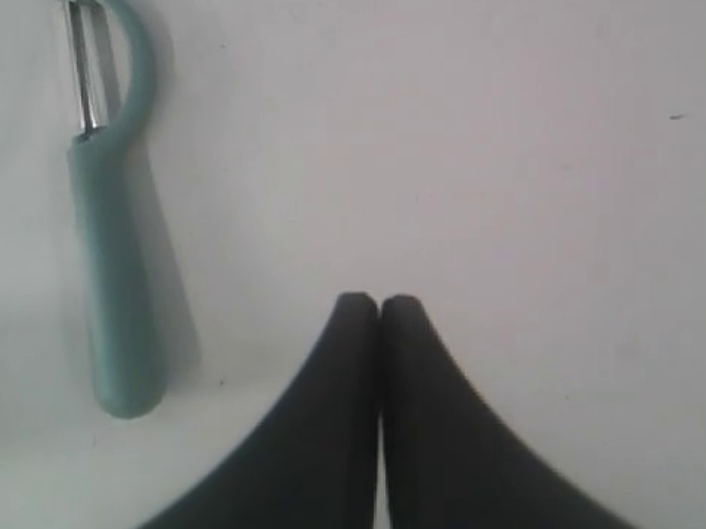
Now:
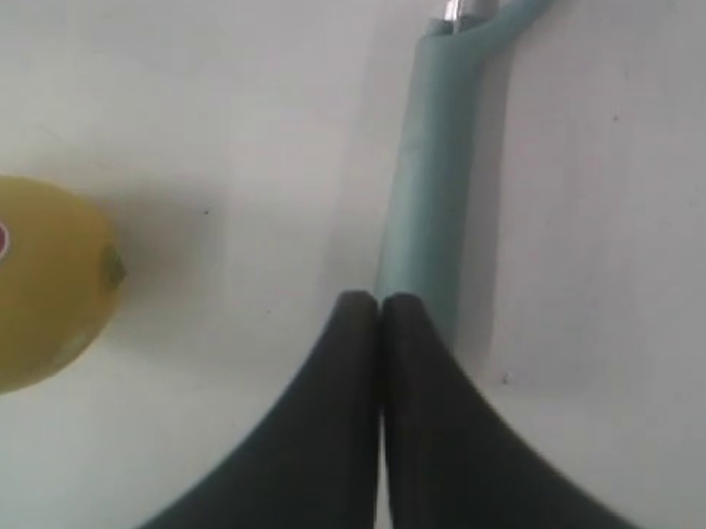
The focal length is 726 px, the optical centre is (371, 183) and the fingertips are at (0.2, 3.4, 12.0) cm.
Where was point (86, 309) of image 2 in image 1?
out of view
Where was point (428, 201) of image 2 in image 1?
[105, 260]
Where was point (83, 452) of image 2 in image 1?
out of view
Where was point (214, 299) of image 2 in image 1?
out of view
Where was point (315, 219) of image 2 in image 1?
[47, 303]
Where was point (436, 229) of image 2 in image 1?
[118, 279]
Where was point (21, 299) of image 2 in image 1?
out of view
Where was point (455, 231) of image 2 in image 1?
[135, 276]
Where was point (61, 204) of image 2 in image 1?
out of view
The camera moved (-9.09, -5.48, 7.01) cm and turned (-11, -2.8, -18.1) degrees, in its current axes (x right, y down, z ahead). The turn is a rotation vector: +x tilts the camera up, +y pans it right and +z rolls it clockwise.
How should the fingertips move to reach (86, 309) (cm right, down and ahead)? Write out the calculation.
In image 1: out of view, so can't triangulate
Estimated depth ~ 18.0 cm
Right of the camera = (x - centre x) * depth / focal length = (86 - 371) * 18.0 / 726 = -7.1 cm
Down from the camera = (y - centre y) * depth / focal length = (309 - 183) * 18.0 / 726 = 3.1 cm
Offset = (right, down, depth) - fingertips = (-7.1, 3.1, 18.0) - (0.2, 3.4, 12.0) = (-7.3, -0.3, 6.0) cm
Would closing now pinch that exact spot? no
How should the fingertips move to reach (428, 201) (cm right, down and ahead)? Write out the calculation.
In image 1: (105, 260)
Lens distortion: small
With the camera's turn undone = (105, 260) rotated by (11, 2.8, 18.1) degrees = (153, 42)
Disparity in x = 153 - 428 = -275 px
Pixels from centre = 153 - 371 = -218 px
Depth = (focal length * move right - pixels from centre * move ahead) / disparity = (726 * (-9.09) - (-218) * 7.01) / (-275) = (-6599.34 - (-1528.18)) / (-275) = -5071.16 / (-275) = 18.4 cm
Right of the camera = (x - centre x) * depth / focal length = (428 - 371) * 18.4 / 726 = 1.4 cm
Down from the camera = (y - centre y) * depth / focal length = (201 - 183) * 18.4 / 726 = 0.5 cm
Offset = (right, down, depth) - fingertips = (1.4, 0.5, 18.4) - (0.2, 3.4, 12.0) = (1.2, -2.9, 6.4) cm
Would closing now pinch that exact spot? no
